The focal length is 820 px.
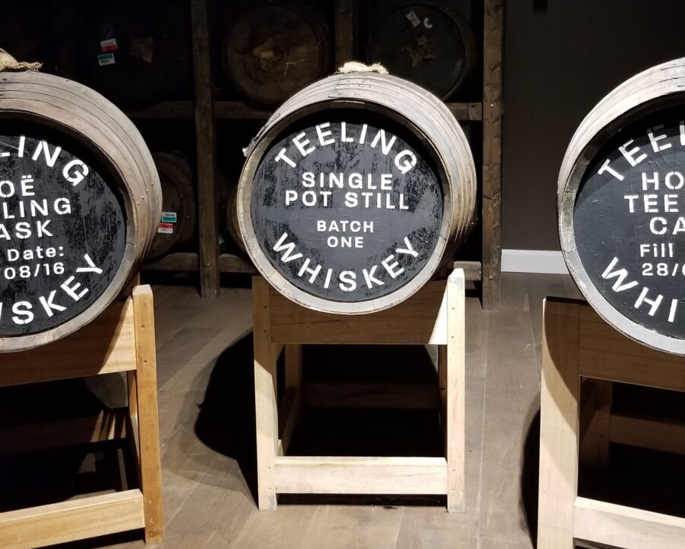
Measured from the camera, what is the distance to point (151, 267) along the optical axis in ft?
15.9

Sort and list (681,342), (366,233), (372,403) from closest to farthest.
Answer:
1. (681,342)
2. (366,233)
3. (372,403)

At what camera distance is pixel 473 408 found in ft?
10.0

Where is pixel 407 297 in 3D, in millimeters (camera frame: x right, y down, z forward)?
(160, 55, 2021)

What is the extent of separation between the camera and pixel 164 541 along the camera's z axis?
2.25 meters

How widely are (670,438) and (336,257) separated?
124 cm

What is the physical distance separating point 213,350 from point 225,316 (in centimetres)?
58

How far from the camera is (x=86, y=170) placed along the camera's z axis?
6.32 feet

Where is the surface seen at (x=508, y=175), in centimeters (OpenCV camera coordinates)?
(101, -60, 499)

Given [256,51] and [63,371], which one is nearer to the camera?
[63,371]

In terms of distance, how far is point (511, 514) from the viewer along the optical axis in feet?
7.69

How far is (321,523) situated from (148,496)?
484mm

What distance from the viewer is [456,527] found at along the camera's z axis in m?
2.28

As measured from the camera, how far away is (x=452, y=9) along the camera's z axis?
169 inches

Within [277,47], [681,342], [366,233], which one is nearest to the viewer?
[681,342]

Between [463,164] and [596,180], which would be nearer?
[596,180]

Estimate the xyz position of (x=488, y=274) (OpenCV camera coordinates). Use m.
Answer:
(0.79, 0.00, 4.43)

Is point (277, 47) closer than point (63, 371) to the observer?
No

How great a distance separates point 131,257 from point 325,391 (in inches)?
48.9

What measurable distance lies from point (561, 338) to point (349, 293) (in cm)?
53

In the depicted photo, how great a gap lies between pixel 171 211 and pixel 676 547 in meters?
3.51

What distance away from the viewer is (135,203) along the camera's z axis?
195cm

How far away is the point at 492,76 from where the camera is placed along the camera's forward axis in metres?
4.21
